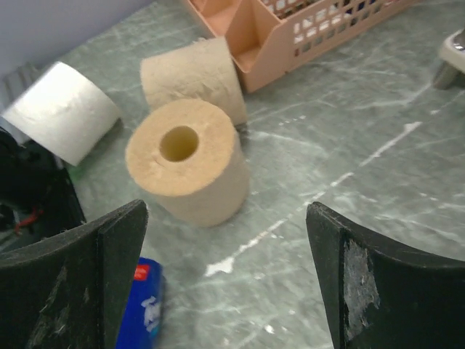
What's the approach-axis offset to the orange organizer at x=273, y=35 from the fingertips?
(A) 51.3 cm
(B) 27.9 cm
(C) 94.4 cm
Answer:
B
To get my fingers lined up with the orange organizer, which way and how far do I move sideways?
(A) 4.7 cm to the right
(B) 4.7 cm to the left
Answer:
A
How far must the end effector move forward until its tips are level with the tan roll at x=182, y=142?
(A) 3.8 cm
(B) 13.6 cm
(C) 25.7 cm
(D) 7.2 cm
Answer:
B
Relative to where the hand is now, is the tan roll at x=182, y=142 left or right?
(A) left
(B) right
Answer:
A
